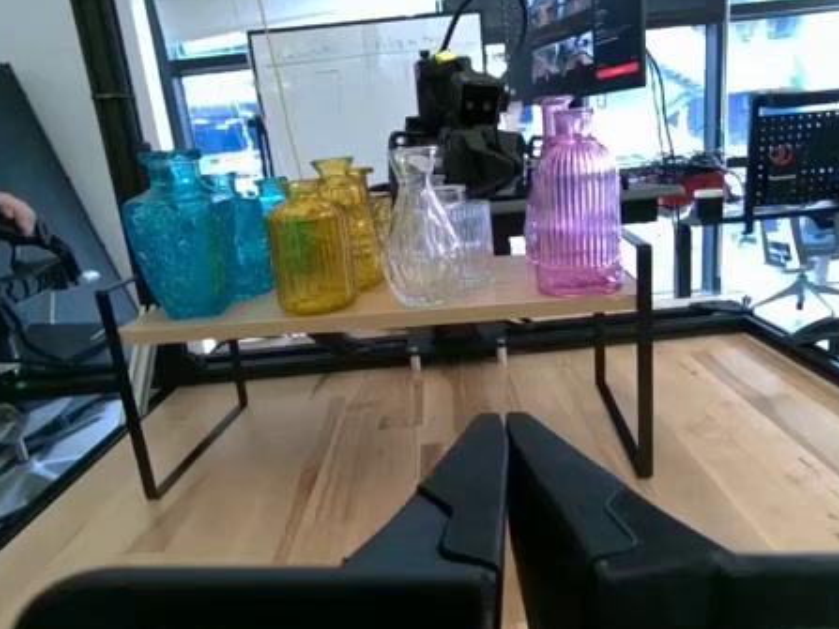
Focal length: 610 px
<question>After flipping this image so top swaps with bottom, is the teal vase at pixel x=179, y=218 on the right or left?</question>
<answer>left</answer>
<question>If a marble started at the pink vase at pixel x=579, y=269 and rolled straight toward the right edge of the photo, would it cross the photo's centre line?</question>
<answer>no</answer>
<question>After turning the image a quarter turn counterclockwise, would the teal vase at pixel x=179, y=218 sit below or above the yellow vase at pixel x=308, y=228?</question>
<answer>below</answer>
